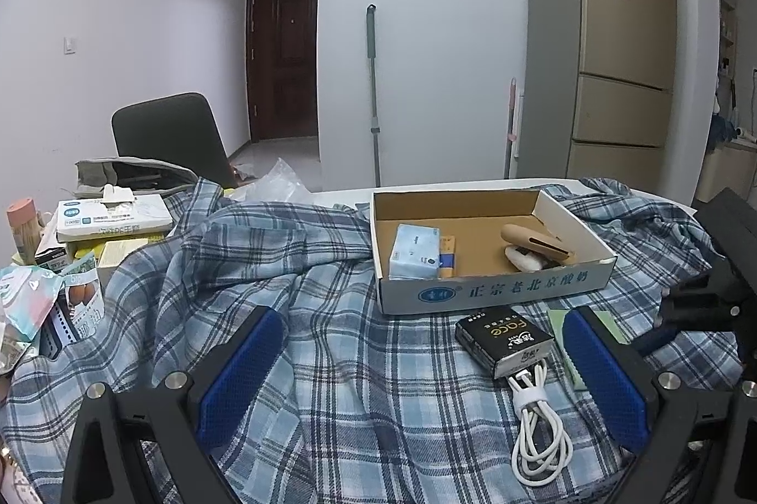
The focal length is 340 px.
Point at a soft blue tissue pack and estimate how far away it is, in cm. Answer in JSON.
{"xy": [415, 251], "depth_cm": 29.5}
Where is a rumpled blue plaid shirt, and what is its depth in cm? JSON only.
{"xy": [326, 389], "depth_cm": 21.0}
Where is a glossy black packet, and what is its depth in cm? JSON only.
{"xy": [503, 340], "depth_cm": 22.5}
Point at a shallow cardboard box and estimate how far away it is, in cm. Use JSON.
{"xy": [490, 284], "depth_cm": 28.2}
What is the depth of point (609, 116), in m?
1.096
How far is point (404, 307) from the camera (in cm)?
28.0
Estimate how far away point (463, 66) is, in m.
1.425
